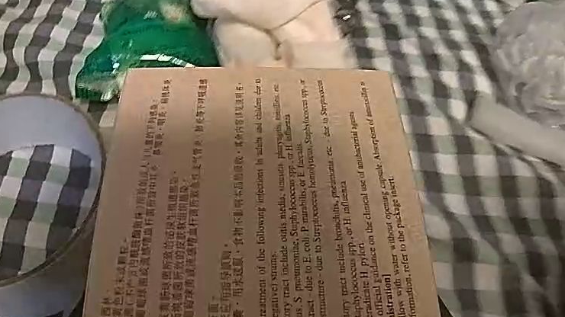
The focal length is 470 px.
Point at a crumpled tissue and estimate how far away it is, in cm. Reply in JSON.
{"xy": [271, 18], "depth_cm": 19.4}
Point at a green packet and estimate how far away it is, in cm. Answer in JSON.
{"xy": [145, 41], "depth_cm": 19.4}
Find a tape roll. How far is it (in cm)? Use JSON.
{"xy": [4, 209], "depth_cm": 16.5}
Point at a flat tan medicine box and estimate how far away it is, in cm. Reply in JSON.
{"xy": [263, 277], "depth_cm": 9.1}
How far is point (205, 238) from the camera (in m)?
0.10
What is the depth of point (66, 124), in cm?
17.1
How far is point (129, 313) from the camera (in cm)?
8.6
